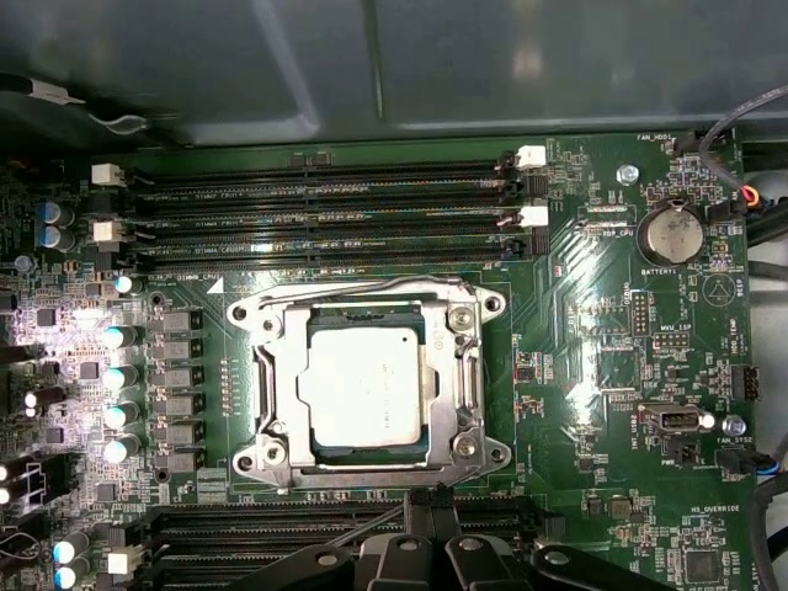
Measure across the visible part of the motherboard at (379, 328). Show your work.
Physical size ~ 13.7 cm
Endpoints: (379, 143), (379, 514)
Size in the image = 514 - 143 = 371 px
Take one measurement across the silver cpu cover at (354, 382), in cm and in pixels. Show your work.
Physical size ~ 8.1 cm
Endpoints: (257, 386), (481, 379)
Size in the image = sqrt((481 - 257)**2 + (386 - 379)**2) = 224 px
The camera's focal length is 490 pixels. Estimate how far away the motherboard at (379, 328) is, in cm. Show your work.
Distance = focal length * physical size / size in the image = 490 * 13.7 / 371 = 18.1 cm
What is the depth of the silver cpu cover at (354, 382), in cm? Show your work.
Distance = focal length * physical size / size in the image = 490 * 8.1 / 224 = 17.7 cm
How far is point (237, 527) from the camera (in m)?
0.179
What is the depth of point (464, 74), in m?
0.139
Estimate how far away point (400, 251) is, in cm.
18.0
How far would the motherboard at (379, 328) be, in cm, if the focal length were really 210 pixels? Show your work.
Distance = focal length * physical size / size in the image = 210 * 13.7 / 371 = 7.8 cm
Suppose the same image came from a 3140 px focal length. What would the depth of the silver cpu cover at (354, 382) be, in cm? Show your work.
Distance = focal length * physical size / size in the image = 3140 * 8.1 / 224 = 113.5 cm
